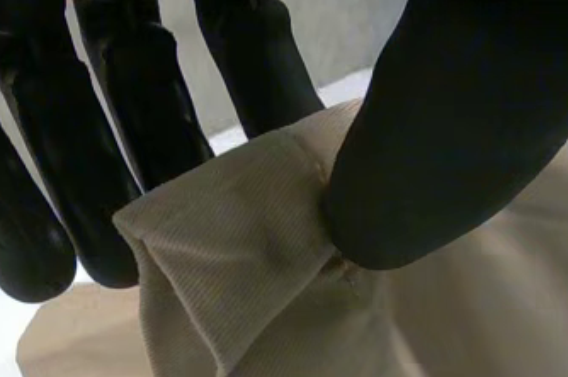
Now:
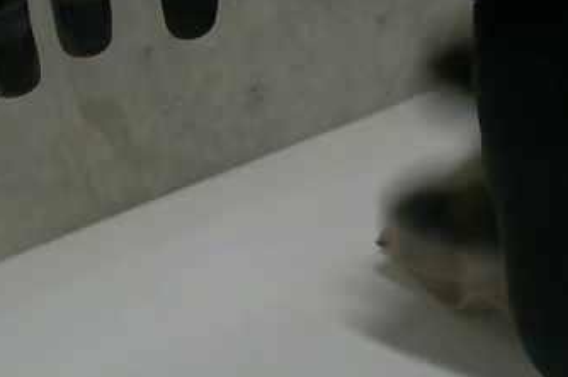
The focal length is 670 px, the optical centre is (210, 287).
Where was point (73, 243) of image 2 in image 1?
out of view
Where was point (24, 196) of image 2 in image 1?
out of view
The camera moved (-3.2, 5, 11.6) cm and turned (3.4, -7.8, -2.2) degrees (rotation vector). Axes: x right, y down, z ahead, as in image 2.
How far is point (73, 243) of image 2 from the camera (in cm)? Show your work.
Match in image 1: out of view, so can't triangulate
Depth ≈ 67.0 cm
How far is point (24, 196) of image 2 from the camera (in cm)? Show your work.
Match in image 1: out of view, so can't triangulate
Depth ≈ 68.0 cm
